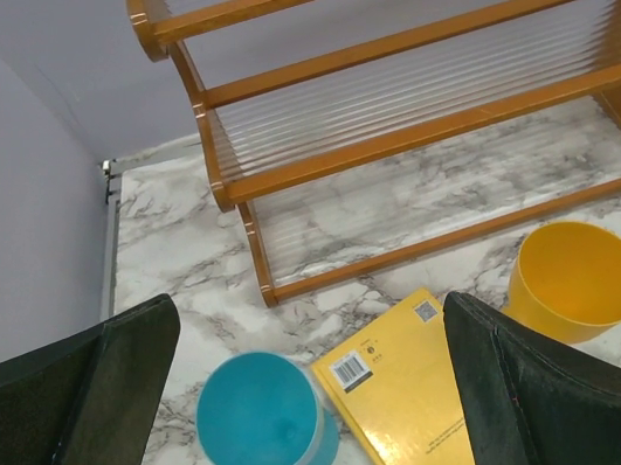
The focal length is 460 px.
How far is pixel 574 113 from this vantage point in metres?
0.581

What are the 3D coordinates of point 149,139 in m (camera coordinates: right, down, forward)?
(-0.231, -0.133, 0.672)

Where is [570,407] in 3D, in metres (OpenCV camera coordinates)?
(0.042, 0.028, 0.070)

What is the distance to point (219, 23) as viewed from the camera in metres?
0.315

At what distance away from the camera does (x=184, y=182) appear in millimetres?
630

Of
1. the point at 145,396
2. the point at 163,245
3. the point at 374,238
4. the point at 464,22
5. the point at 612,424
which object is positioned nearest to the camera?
the point at 612,424

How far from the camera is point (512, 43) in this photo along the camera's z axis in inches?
23.37

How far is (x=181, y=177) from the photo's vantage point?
2.089 feet

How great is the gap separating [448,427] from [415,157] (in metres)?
0.329

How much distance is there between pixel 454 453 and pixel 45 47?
23.94 inches

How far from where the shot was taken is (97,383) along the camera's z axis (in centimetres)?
9.8

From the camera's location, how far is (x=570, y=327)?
0.302m

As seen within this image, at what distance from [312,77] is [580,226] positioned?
29.7cm

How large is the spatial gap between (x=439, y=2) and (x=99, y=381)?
54.0 cm

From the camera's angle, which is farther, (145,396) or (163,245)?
(163,245)

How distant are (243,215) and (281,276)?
82 mm

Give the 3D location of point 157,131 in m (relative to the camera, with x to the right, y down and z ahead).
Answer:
(-0.216, -0.143, 0.663)

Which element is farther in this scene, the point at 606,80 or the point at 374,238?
the point at 374,238

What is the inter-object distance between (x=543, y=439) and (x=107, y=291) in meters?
0.583

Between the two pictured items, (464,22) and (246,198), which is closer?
(246,198)

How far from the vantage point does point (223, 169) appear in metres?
0.410

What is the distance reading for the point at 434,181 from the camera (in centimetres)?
56.4

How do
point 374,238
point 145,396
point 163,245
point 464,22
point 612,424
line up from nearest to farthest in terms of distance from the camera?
point 612,424, point 145,396, point 464,22, point 374,238, point 163,245
